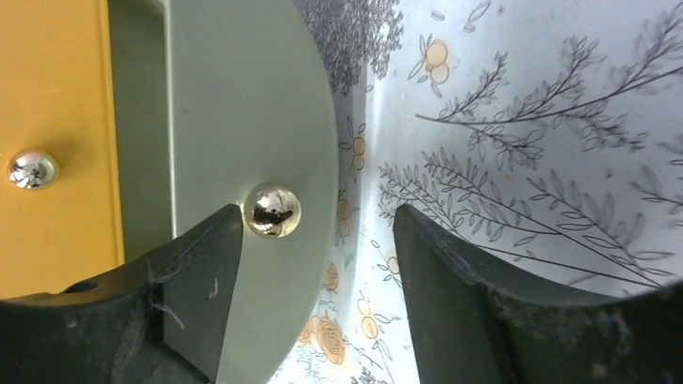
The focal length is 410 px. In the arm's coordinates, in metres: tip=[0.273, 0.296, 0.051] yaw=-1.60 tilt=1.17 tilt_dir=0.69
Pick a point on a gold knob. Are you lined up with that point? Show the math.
Gold knob: at (273, 210)
Going straight down, the gripper lands at: (407, 199)
Offset right in the picture ≈ -0.016 m
Offset up in the picture ≈ 0.000 m
Picture right, in the arm's axes = (cos(yaw), sin(yaw)) = (cos(-1.60), sin(-1.60)) = (-0.029, -1.000)
Picture up, in the arm's axes = (-sin(yaw), cos(yaw)) = (1.000, -0.029)
Move = offset right × picture right + offset up × picture up = -0.016 × (-0.029, -1.000) + 0.000 × (1.000, -0.029) = (0.000, 0.016) m
Target = tip + move = (0.273, 0.296) + (0.000, 0.016) = (0.273, 0.312) m
Distance to move = √(0.000² + 0.016²) = 0.016 m
Lined up (within 0.02 m)? 0.016 < 0.02, so yes
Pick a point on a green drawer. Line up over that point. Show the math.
Green drawer: at (237, 103)
Going straight down, the gripper lands at: (407, 199)
Offset right in the picture ≈ -0.019 m
Offset up in the picture ≈ 0.040 m
Picture right, in the arm's axes = (cos(yaw), sin(yaw)) = (cos(-1.60), sin(-1.60)) = (-0.029, -1.000)
Picture up, in the arm's axes = (-sin(yaw), cos(yaw)) = (1.000, -0.029)
Move = offset right × picture right + offset up × picture up = -0.019 × (-0.029, -1.000) + 0.040 × (1.000, -0.029) = (0.041, 0.018) m
Target = tip + move = (0.273, 0.296) + (0.041, 0.018) = (0.314, 0.314) m
Distance to move = √(0.041² + 0.018²) = 0.045 m
Lined up already (within 0.02 m)? 0.045 ≥ 0.02, so no
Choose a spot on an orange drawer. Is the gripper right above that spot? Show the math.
Orange drawer: at (22, 75)
Going straight down, the gripper lands at: (407, 199)
Offset right in the picture ≈ -0.132 m
Offset up in the picture ≈ 0.058 m
Picture right, in the arm's axes = (cos(yaw), sin(yaw)) = (cos(-1.60), sin(-1.60)) = (-0.029, -1.000)
Picture up, in the arm's axes = (-sin(yaw), cos(yaw)) = (1.000, -0.029)
Move = offset right × picture right + offset up × picture up = -0.132 × (-0.029, -1.000) + 0.058 × (1.000, -0.029) = (0.062, 0.130) m
Target = tip + move = (0.273, 0.296) + (0.062, 0.130) = (0.335, 0.426) m
Distance to move = √(0.062² + 0.130²) = 0.144 m
Lined up (within 0.02 m)? 0.144 ≥ 0.02, so no
